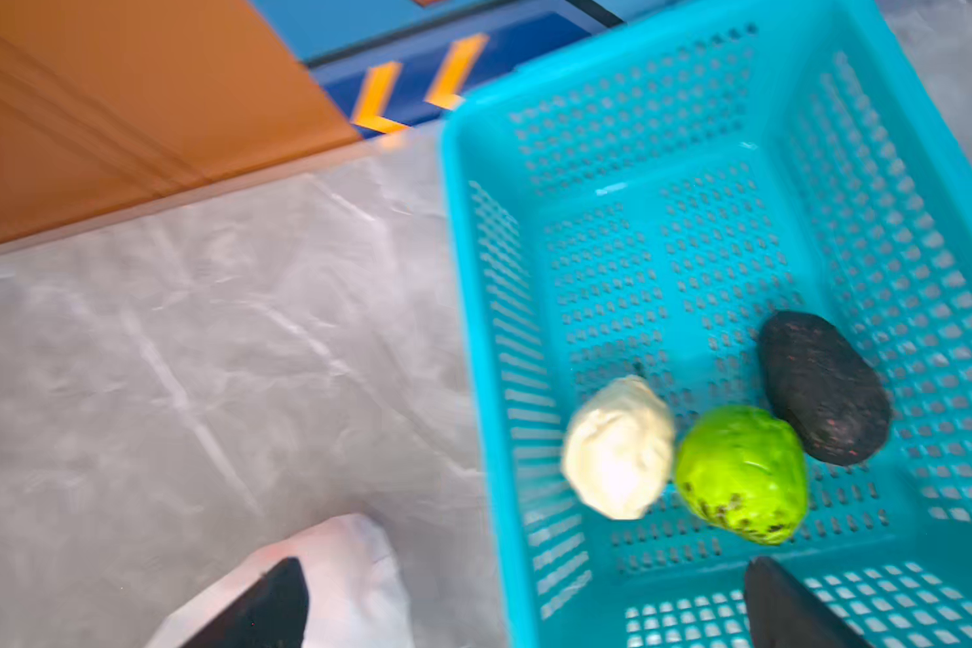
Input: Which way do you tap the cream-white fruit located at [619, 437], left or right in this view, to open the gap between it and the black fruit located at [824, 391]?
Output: left
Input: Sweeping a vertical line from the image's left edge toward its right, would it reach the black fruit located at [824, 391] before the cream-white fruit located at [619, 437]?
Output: no
